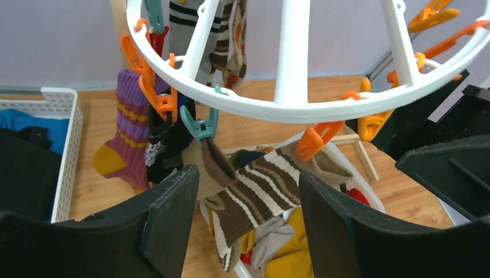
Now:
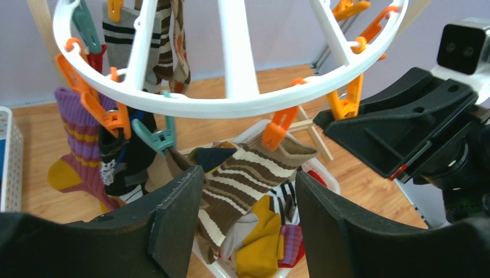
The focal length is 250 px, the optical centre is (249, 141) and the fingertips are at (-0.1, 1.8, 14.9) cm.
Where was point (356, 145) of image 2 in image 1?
[437, 180]
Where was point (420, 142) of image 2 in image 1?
out of view
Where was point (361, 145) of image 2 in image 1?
[443, 180]
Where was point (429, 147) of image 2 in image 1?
out of view
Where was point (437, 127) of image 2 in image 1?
out of view
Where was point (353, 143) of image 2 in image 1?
[432, 178]
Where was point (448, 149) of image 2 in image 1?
out of view
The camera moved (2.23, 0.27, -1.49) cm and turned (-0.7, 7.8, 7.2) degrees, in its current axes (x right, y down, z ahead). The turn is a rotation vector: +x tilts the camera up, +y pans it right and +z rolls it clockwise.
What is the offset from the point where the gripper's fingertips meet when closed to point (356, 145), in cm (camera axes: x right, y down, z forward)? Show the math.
In image 1: (437, 180)
Lens distortion: small
With the camera's turn undone = (437, 180) rotated by (0.7, -7.8, -7.2) degrees = (391, 154)
Shift in x = 391 - 356 = 35 px
Pixels from centre = 391 - 249 = 142 px
Depth = (focal length * move right - pixels from centre * move ahead) / shift = (250 * 2.23 - 142 * (-1.49)) / 35 = (557.5 - (-211.58)) / 35 = 769.08 / 35 = 22.0 cm
Right of the camera = (x - centre x) * depth / focal length = (356 - 249) * 22.0 / 250 = 9.4 cm
Down from the camera = (y - centre y) * depth / focal length = (145 - 141) * 22.0 / 250 = 0.4 cm
From the fingertips = (right, down, depth) - fingertips = (9.4, 0.4, 22.0) - (-0.1, 1.8, 14.9) = (9.5, -1.4, 7.1) cm
Between the fingers? no
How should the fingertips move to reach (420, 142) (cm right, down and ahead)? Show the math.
In image 1: out of view, so can't triangulate
Depth: about 21.3 cm
Right of the camera = (x - centre x) * depth / focal length = (420 - 249) * 21.3 / 250 = 14.6 cm
Down from the camera = (y - centre y) * depth / focal length = (142 - 141) * 21.3 / 250 = 0.1 cm
From the fingertips = (right, down, depth) - fingertips = (14.6, 0.1, 21.3) - (-0.1, 1.8, 14.9) = (14.7, -1.7, 6.4) cm
Between the fingers? no
